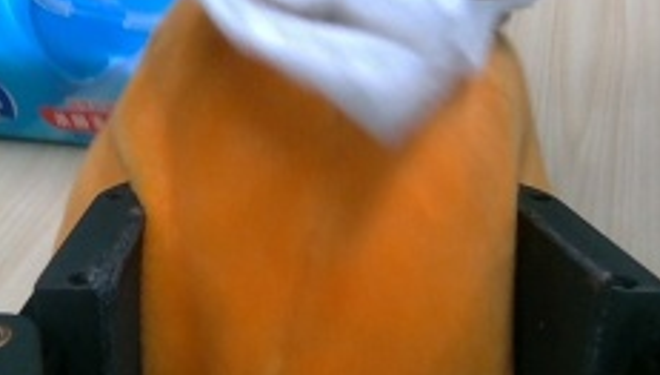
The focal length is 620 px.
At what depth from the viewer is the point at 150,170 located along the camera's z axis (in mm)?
85

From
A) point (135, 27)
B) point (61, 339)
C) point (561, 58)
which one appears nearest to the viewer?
point (61, 339)

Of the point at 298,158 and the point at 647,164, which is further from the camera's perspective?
the point at 647,164

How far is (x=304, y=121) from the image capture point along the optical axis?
0.082 metres

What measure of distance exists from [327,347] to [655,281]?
0.127ft

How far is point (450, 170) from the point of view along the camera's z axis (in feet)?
0.259

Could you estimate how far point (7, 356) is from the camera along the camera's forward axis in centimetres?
6.0

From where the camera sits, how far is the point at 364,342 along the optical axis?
7.6 cm

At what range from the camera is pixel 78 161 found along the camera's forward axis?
0.965 ft

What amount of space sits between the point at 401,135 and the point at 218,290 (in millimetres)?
31

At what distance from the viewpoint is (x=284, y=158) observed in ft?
0.267

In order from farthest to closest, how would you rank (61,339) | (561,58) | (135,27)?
(561,58)
(135,27)
(61,339)

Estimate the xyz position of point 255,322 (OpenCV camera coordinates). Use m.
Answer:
(-0.010, 0.017, 0.078)

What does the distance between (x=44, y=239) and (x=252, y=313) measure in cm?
21.6

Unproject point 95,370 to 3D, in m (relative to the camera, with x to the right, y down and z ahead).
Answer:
(-0.027, 0.021, 0.069)

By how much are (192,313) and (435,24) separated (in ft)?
0.159

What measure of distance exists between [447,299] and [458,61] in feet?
0.100

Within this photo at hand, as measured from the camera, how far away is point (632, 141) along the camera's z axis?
283 millimetres

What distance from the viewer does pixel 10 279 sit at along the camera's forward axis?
0.247 m

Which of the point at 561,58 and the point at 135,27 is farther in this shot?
the point at 561,58

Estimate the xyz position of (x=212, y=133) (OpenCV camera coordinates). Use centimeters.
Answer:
(-1.6, -0.7, 8.4)

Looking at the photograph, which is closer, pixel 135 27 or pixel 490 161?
pixel 490 161
